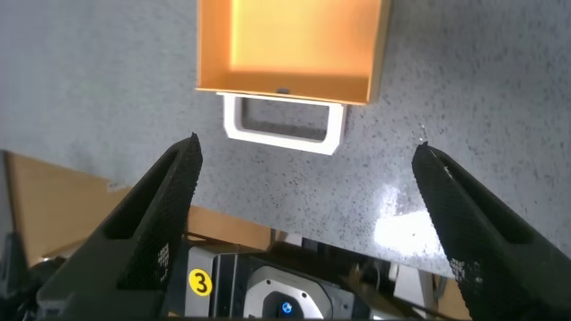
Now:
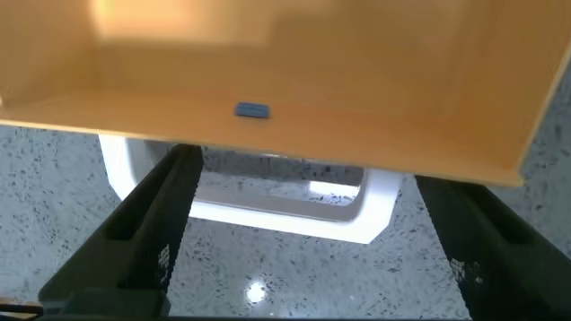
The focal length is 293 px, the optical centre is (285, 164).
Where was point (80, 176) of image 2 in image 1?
[208, 112]
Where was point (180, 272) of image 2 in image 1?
[246, 171]
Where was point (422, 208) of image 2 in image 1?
[376, 121]
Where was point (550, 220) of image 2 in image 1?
[451, 125]
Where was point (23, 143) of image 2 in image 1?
[187, 96]
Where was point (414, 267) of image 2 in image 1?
[377, 163]
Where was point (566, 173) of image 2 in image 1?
[452, 94]
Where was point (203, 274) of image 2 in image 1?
[259, 173]
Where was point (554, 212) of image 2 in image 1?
[452, 120]
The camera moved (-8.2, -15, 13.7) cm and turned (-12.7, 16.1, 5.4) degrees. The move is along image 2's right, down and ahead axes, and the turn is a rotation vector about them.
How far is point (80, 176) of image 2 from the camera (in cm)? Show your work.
Match in image 1: (208, 112)
Lens distortion: small
With the camera's turn undone = (208, 112) rotated by (12.7, -16.1, -5.4) degrees = (91, 42)
Parallax in y = 42 - 176 = -134 px
Pixels from centre = 42 - 164 = -122 px
Depth = (focal length * move down - pixels from centre * move ahead) / parallax = (293 * (-15) - (-122) * 13.7) / (-134) = (-4395 - (-1671.4)) / (-134) = -2723.6 / (-134) = 20.3 cm
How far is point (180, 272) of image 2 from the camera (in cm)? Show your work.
Match in image 1: (246, 171)
Lens distortion: small
With the camera's turn undone = (246, 171) rotated by (12.7, -16.1, -5.4) degrees = (152, 111)
Parallax in y = 111 - 272 = -161 px
Pixels from centre = 111 - 164 = -53 px
Depth = (focal length * move down - pixels from centre * move ahead) / parallax = (293 * (-15) - (-53) * 13.7) / (-161) = (-4395 - (-726.1)) / (-161) = -3668.9 / (-161) = 22.8 cm
